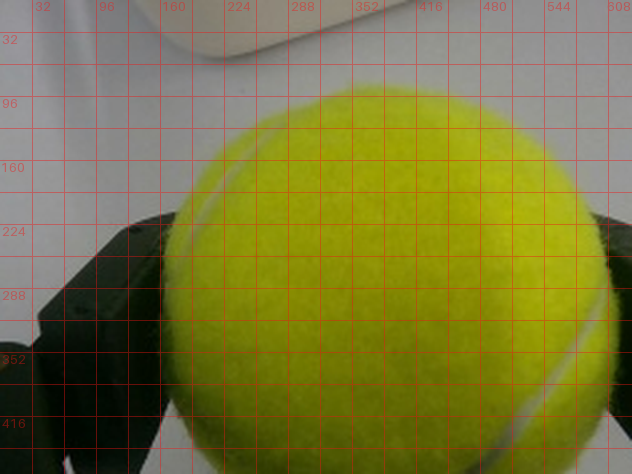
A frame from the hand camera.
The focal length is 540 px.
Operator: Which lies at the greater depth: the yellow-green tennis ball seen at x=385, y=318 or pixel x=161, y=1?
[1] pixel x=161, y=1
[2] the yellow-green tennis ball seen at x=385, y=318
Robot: 1
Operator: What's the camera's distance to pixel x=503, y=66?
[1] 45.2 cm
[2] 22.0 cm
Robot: 2
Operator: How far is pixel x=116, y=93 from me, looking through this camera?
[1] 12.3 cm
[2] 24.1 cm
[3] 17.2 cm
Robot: 2
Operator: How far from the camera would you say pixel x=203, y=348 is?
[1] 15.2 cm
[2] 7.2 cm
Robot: 2
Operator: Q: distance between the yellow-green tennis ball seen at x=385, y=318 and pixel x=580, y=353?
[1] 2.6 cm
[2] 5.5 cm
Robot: 1
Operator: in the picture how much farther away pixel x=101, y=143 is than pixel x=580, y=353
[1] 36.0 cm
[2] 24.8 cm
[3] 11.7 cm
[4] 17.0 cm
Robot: 4
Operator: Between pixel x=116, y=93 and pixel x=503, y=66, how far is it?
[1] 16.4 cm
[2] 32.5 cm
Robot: 1
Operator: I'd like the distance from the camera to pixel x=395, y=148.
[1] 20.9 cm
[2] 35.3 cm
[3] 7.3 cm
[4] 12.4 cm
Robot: 3
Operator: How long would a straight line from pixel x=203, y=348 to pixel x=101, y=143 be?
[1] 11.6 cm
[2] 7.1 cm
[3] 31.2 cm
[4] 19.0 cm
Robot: 4
